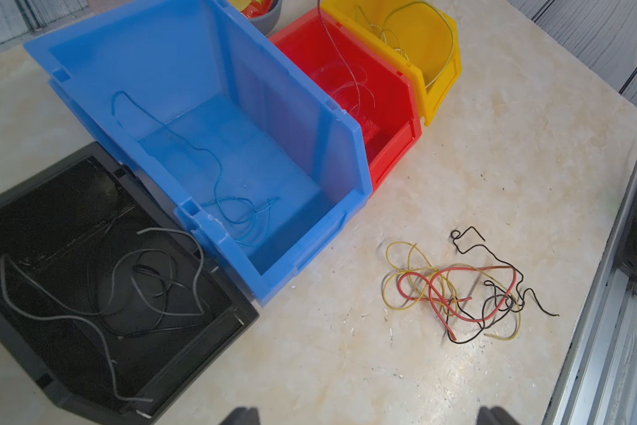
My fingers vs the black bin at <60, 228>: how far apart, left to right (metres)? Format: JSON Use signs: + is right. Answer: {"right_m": -0.254}
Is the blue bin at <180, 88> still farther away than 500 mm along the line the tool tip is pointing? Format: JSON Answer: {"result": false}
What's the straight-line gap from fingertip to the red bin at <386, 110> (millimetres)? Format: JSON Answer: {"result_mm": 349}
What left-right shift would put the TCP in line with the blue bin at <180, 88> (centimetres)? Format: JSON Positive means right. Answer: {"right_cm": -18.9}
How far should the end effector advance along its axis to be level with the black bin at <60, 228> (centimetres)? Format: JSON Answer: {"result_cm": 17.1}
